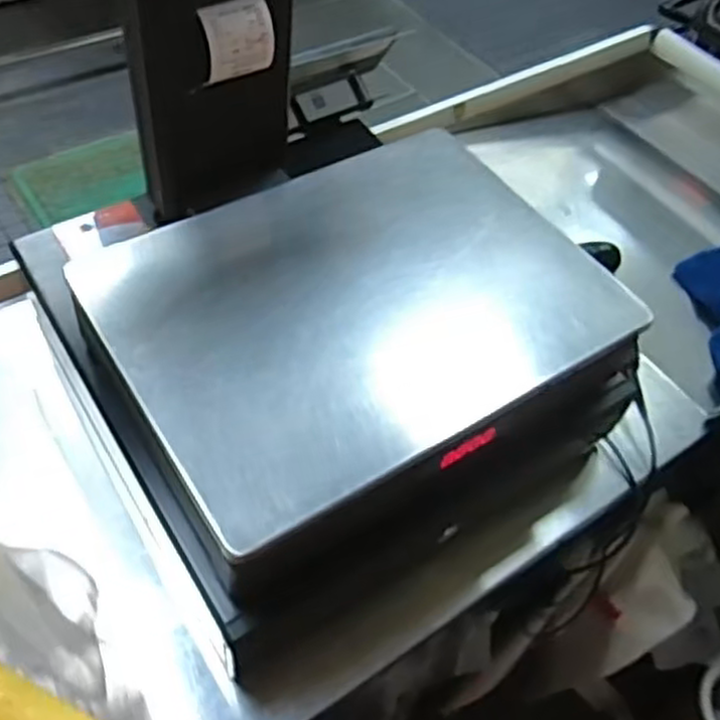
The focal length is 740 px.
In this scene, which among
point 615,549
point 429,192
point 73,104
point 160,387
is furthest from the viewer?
point 73,104

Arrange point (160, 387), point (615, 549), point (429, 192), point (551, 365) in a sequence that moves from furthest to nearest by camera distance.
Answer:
point (615, 549) > point (429, 192) > point (551, 365) > point (160, 387)

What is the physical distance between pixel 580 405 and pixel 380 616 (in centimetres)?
28.2

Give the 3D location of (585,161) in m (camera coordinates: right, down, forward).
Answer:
(0.402, -0.358, 1.354)

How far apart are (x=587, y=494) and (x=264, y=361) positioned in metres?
0.379

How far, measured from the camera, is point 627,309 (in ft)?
1.958

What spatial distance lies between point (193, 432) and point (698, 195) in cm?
103.5

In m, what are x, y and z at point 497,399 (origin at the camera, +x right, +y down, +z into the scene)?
(0.097, 0.028, 0.539)

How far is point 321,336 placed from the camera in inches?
21.78

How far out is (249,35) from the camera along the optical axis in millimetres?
566

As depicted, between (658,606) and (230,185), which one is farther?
(658,606)

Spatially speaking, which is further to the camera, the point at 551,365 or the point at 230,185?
the point at 230,185

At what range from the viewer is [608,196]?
133.1 centimetres

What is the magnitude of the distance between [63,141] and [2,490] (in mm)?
1923

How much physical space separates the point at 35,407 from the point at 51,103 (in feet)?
6.156

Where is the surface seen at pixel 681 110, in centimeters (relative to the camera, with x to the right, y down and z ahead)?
(52.8, -41.4, 125.3)

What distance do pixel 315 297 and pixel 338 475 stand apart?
0.160 meters

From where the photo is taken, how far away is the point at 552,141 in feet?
4.521

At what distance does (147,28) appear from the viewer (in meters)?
0.539

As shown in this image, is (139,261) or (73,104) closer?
(139,261)

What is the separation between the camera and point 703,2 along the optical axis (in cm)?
119.7

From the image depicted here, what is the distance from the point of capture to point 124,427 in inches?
22.60

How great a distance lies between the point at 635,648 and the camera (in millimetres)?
976
